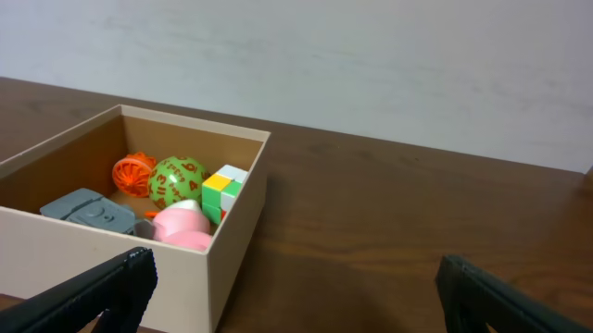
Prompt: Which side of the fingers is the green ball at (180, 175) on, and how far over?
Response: 4.7 inches left

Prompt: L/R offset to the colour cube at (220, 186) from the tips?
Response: 3.0 inches left

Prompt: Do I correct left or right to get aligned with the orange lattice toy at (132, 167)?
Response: left

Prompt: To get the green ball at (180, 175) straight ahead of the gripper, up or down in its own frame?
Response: down

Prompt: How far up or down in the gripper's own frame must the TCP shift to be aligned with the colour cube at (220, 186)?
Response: 3.1 inches down

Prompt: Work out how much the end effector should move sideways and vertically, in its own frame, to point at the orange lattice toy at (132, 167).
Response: 7.3 inches left, then 2.9 inches down

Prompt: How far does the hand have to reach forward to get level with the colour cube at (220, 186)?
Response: 8.0 inches

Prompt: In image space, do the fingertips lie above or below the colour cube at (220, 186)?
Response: below

